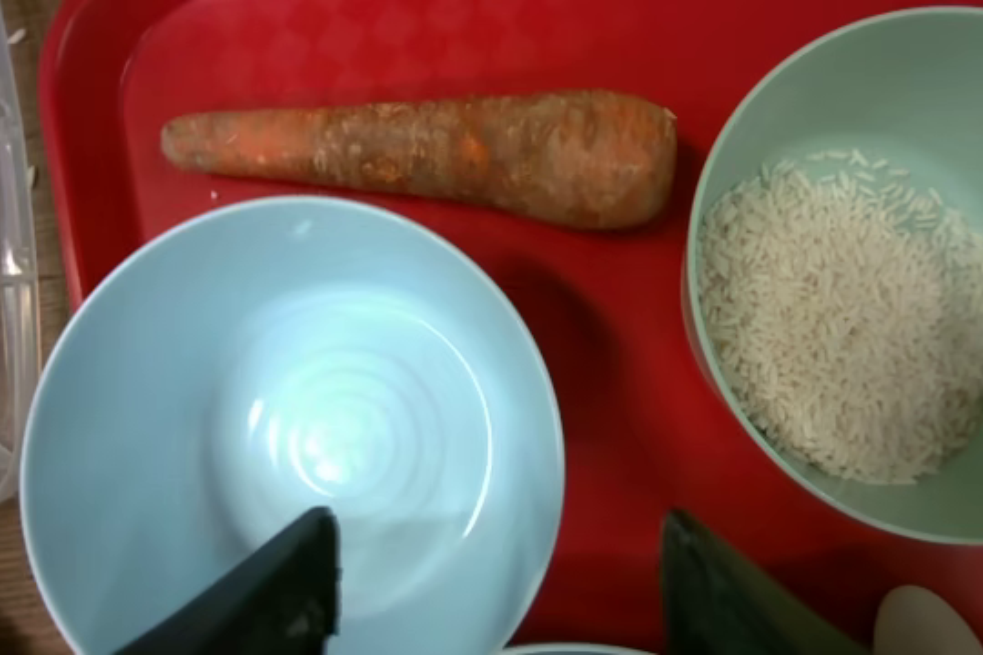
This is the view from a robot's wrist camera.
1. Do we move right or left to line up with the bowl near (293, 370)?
left
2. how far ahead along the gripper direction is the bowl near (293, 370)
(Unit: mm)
about 81 mm
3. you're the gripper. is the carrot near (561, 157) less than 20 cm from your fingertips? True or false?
true
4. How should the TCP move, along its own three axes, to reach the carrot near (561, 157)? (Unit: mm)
15 mm right, 46 mm up, 79 mm forward
